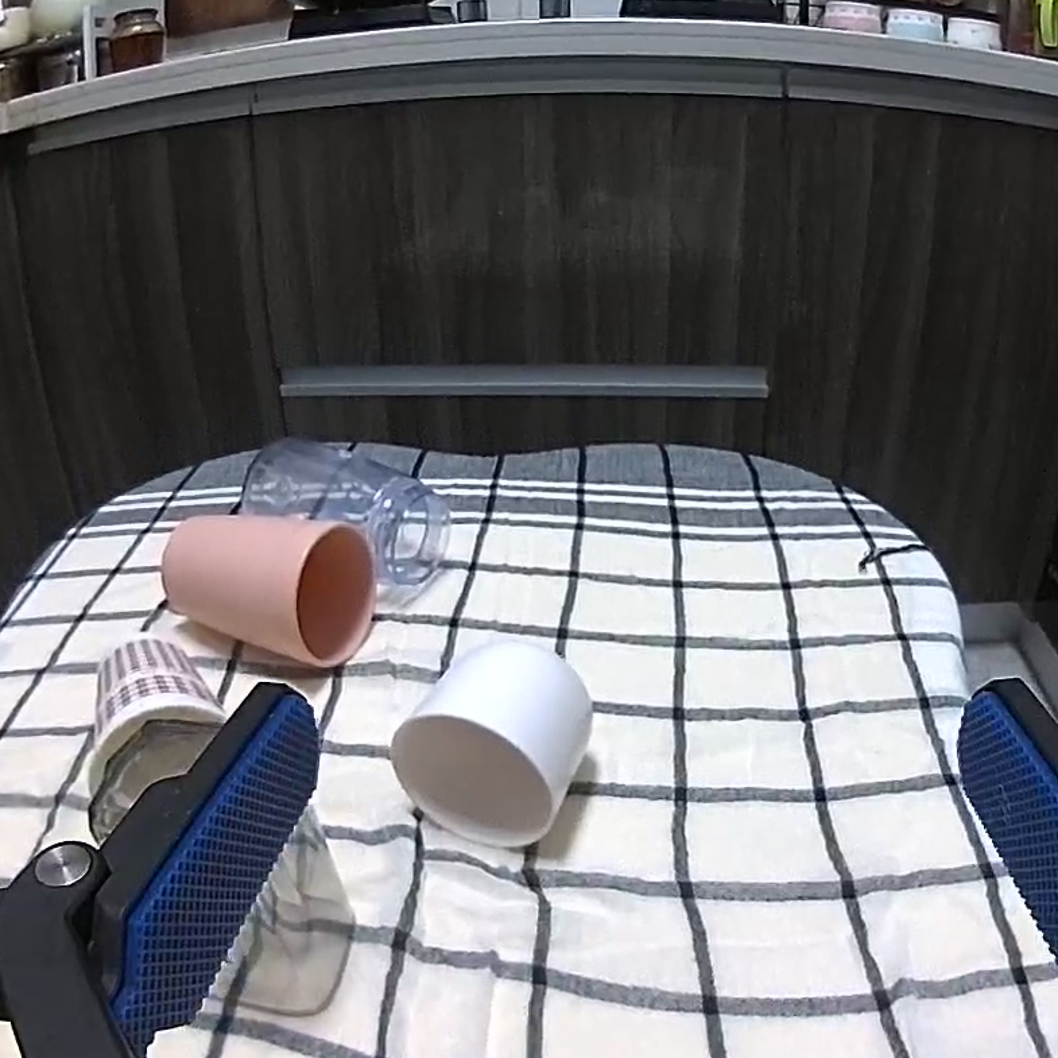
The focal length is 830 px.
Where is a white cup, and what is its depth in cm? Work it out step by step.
Location: (487, 752)
Edges: (429, 692), (568, 785)
Span in the image = sqrt((568 - 429)**2 + (785 - 692)**2) = 167 px
Real span ~ 6.1 cm
Distance from the camera = focal length * real span / span in the image = 830 * 6.1 / 167 = 30.3 cm
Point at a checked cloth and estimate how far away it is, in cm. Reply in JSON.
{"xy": [763, 1019], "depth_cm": 23.1}
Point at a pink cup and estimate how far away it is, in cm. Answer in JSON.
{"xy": [291, 588], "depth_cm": 35.9}
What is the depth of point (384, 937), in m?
0.255
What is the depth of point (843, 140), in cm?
82.9
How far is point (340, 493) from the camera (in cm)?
43.4
